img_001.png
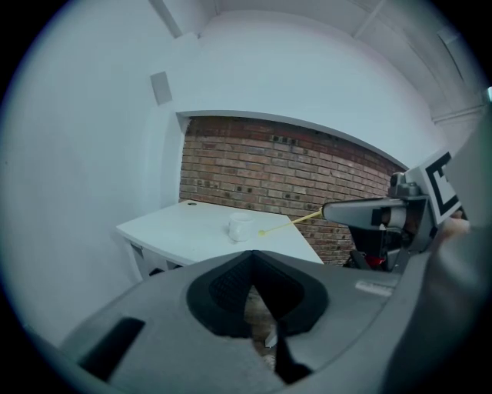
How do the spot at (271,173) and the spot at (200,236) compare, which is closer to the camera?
The spot at (200,236).

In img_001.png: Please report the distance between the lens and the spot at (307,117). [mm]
About 599 mm.

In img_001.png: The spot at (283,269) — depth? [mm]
About 70 mm.

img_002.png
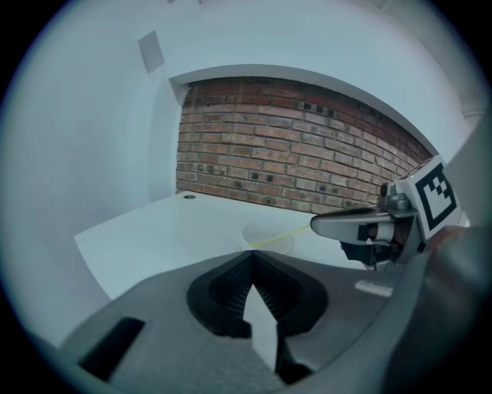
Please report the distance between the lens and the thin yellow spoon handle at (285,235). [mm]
About 209 mm.

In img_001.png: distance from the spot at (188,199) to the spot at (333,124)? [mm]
About 1179 mm.

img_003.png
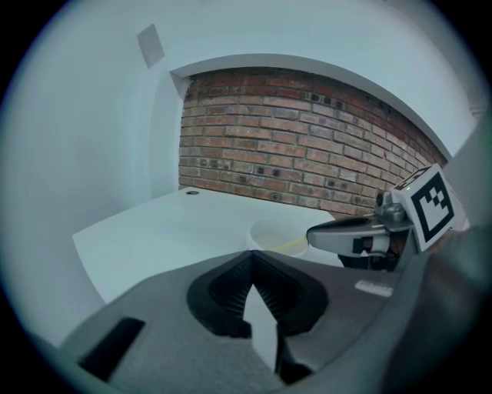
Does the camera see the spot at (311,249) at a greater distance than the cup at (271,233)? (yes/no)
Yes.

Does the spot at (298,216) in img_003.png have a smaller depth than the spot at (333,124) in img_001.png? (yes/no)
Yes.

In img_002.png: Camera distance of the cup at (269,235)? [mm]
About 217 mm.

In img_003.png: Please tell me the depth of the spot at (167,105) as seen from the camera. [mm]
About 433 mm.

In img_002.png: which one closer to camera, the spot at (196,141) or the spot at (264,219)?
The spot at (264,219).

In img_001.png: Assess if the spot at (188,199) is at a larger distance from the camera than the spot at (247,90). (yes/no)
Yes.

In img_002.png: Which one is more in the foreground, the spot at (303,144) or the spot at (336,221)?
The spot at (336,221).

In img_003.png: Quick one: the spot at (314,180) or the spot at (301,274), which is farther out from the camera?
The spot at (314,180).

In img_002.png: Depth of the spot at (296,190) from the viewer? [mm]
About 564 mm.

